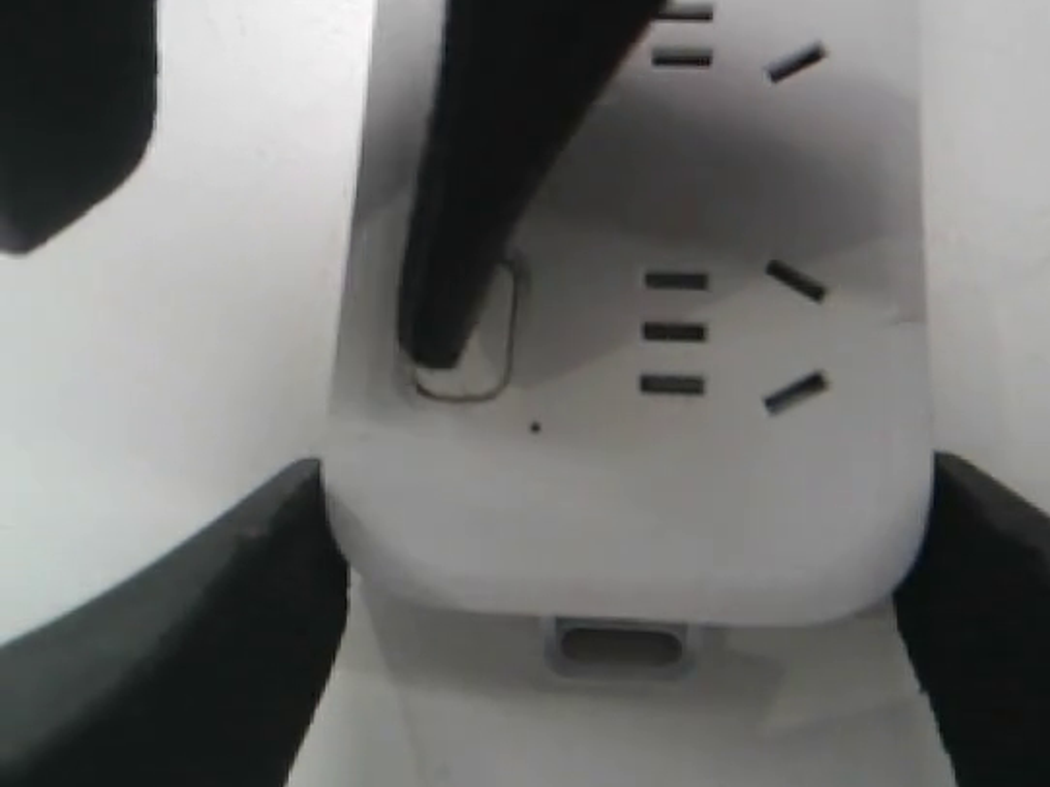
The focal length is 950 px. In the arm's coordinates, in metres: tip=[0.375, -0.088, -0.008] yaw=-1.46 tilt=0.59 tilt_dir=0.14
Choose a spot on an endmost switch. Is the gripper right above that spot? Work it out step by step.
Endmost switch: pixel (496, 363)
Where the gripper would land: (629, 564)
Gap right in the image ~ -0.015 m
Gap up in the image ~ 0.022 m
Image right, in the arm's axes = (cos(yaw), sin(yaw)) = (cos(-1.46), sin(-1.46)) = (0.111, -0.994)
Image up, in the arm's axes = (-sin(yaw), cos(yaw)) = (0.994, 0.111)
Move = gap right * image right + gap up * image up = -0.015 * (0.111, -0.994) + 0.022 * (0.994, 0.111) = (0.020, 0.017) m
Target = tip + move = (0.375, -0.088) + (0.020, 0.017) = (0.395, -0.071) m
Distance to move = sqrt(0.020**2 + 0.017**2) = 0.026 m
Lined up (within 0.02 m)? 0.026 >= 0.02, so no
